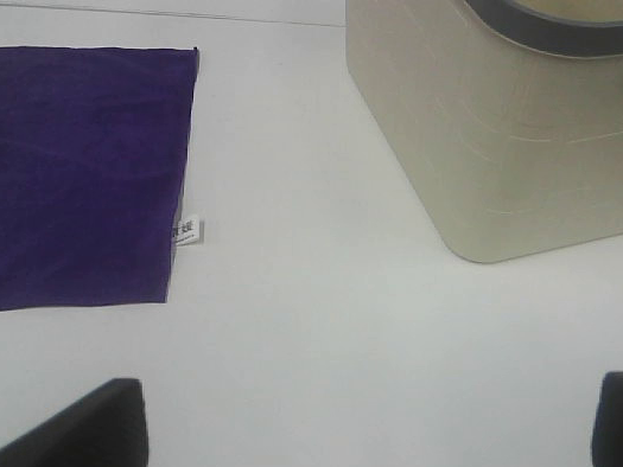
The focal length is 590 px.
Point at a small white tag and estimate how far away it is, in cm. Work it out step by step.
Pixel: (186, 231)
Edges: (172, 234), (200, 227)
Size in the image = sqrt((200 - 172)^2 + (234 - 227)^2) = 29 px
True size: about 2.2 cm
Distance from the camera = focal length * true size / size in the image = 590 * 2.2 / 29 = 44.8 cm
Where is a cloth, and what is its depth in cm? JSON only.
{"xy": [89, 125], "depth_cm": 52.6}
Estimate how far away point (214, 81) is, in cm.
58.5
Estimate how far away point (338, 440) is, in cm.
36.5
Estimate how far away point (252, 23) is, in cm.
65.9
